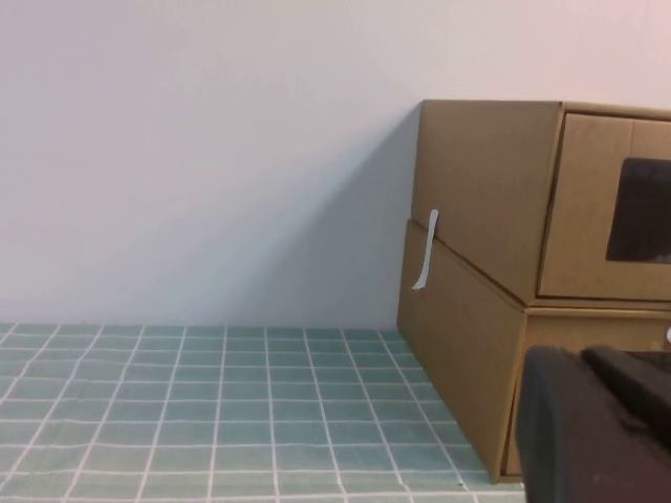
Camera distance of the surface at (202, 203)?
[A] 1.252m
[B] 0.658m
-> [B]
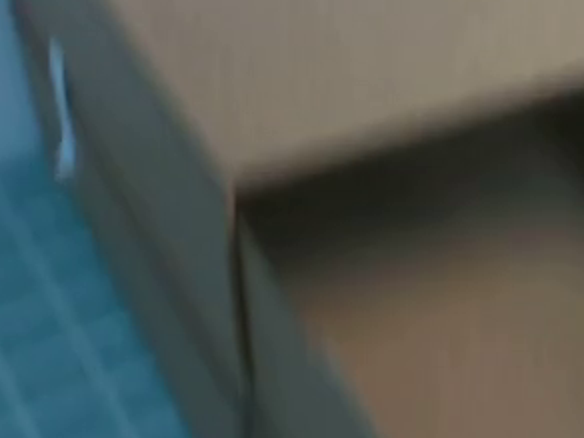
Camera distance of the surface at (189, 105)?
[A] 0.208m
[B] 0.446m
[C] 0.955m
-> [B]
